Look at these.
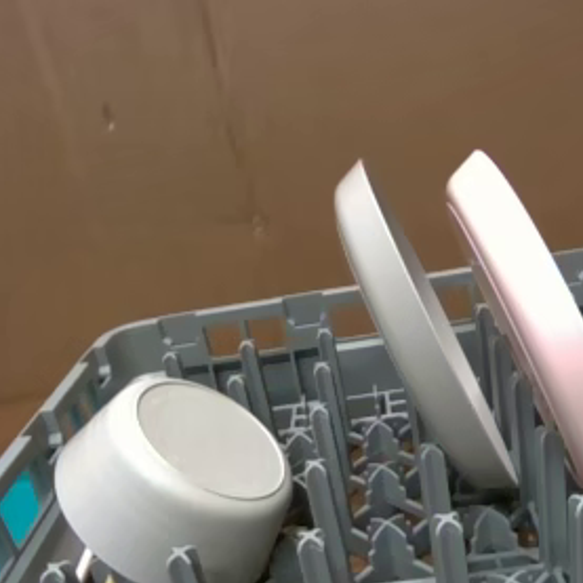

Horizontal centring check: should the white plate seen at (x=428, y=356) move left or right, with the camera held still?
left
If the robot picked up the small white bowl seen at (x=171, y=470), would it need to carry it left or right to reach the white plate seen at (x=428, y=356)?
right
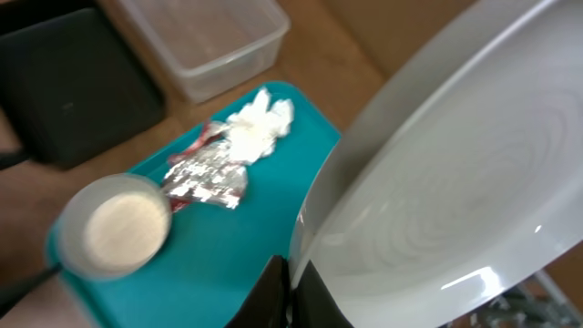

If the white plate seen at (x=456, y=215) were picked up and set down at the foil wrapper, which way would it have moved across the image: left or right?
left
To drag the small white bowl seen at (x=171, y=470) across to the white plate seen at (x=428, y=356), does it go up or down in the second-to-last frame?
up
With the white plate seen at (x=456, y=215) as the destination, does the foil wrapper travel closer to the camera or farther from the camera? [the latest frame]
closer
